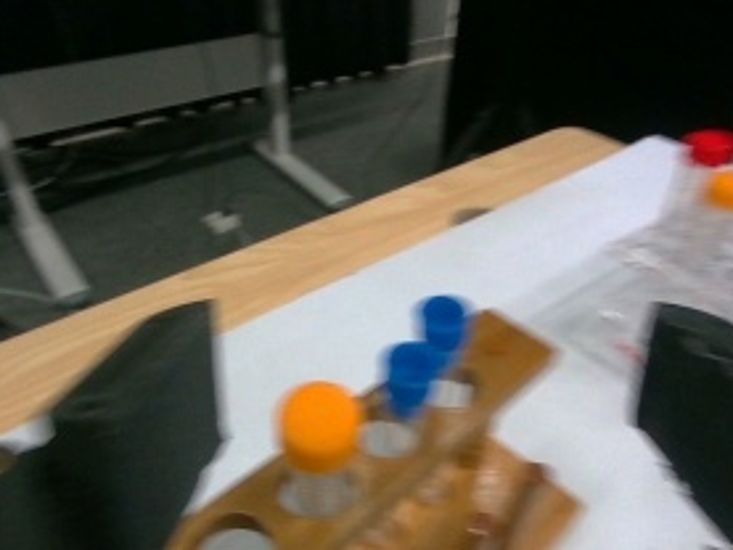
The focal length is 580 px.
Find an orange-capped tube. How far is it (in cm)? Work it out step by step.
Location: (318, 413)
Opposite edges: (284, 449), (355, 449)
Apparent size = 355 - 284 = 71 px
Real size: about 1.7 cm
Depth = focal length * real size / apparent size = 580 * 1.7 / 71 = 13.9 cm
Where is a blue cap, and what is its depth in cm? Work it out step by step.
Location: (411, 360)
Opposite edges: (411, 342), (411, 416)
Apparent size = 416 - 342 = 74 px
Real size: about 2.1 cm
Depth = focal length * real size / apparent size = 580 * 2.1 / 74 = 16.5 cm
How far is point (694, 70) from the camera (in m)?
1.049
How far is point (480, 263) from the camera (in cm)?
41.1
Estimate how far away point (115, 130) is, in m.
1.984
